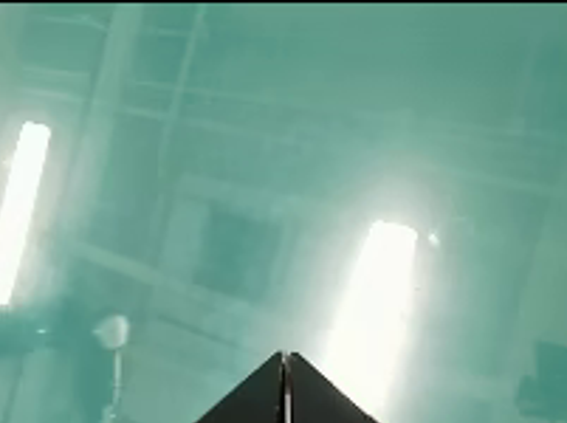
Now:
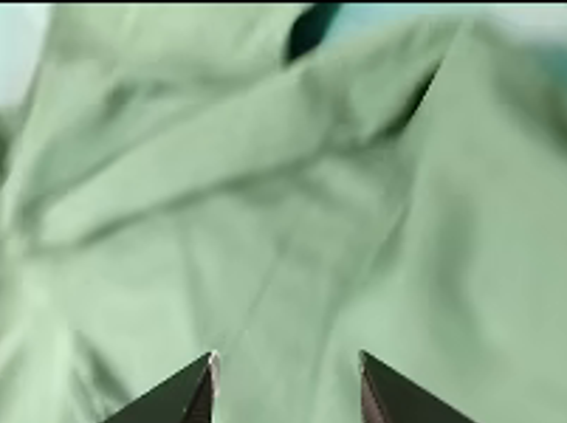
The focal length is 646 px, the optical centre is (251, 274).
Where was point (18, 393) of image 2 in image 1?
out of view
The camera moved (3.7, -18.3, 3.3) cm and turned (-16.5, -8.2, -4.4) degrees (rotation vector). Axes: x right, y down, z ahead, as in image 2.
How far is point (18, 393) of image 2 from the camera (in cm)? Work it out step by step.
In image 1: out of view, so can't triangulate
Estimated depth ~ 57.1 cm
